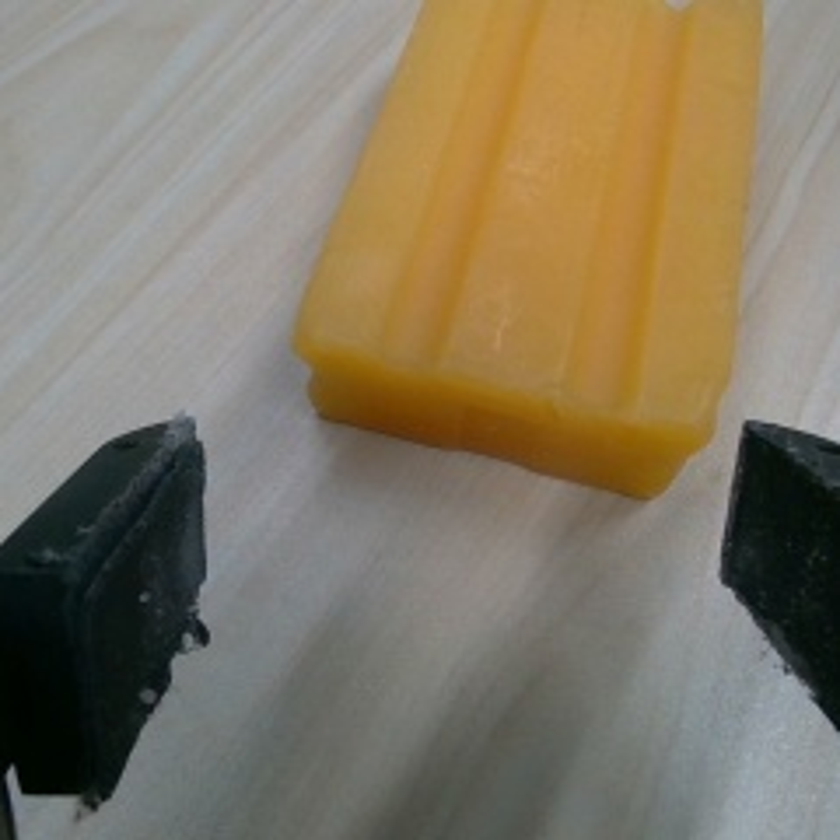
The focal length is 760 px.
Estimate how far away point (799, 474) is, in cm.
8.5
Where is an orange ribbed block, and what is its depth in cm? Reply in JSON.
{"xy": [516, 330], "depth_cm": 12.7}
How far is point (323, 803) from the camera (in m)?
0.125
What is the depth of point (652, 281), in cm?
13.0
